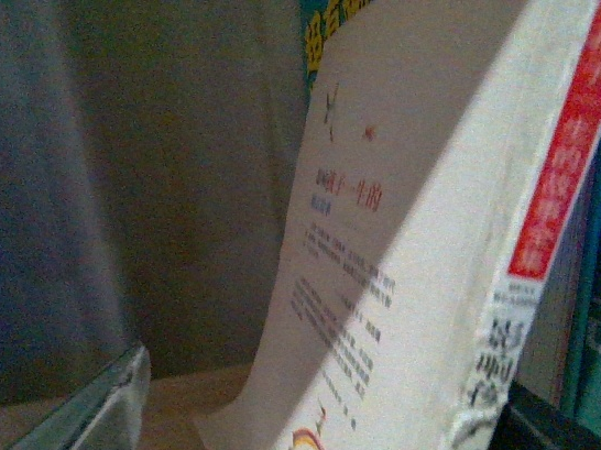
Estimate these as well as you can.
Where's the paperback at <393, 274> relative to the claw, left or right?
right
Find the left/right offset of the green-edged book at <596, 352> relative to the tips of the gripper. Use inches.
3.6 inches to the right
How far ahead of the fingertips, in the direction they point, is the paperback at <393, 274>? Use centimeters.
roughly 1.2 centimeters
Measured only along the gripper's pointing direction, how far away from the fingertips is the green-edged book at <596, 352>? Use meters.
roughly 0.023 meters
